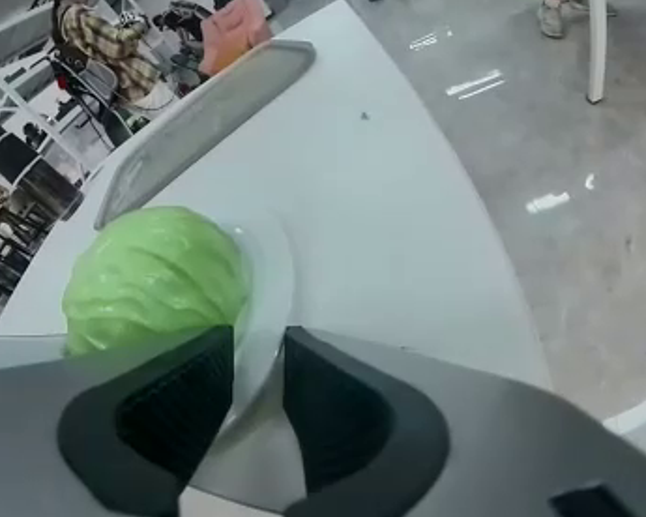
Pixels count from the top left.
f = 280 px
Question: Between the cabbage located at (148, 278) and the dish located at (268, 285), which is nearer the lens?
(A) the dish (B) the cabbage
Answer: (B) the cabbage

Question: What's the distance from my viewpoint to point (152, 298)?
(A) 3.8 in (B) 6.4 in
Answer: (A) 3.8 in

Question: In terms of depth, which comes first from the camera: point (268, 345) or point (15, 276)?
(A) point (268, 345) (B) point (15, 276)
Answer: (A) point (268, 345)

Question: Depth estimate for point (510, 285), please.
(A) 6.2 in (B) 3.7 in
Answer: (B) 3.7 in

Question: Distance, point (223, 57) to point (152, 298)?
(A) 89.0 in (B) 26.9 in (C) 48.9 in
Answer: (A) 89.0 in

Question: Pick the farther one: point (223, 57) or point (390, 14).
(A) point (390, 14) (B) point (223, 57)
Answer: (A) point (390, 14)

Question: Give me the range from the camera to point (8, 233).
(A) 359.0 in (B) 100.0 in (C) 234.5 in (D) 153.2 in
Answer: (B) 100.0 in

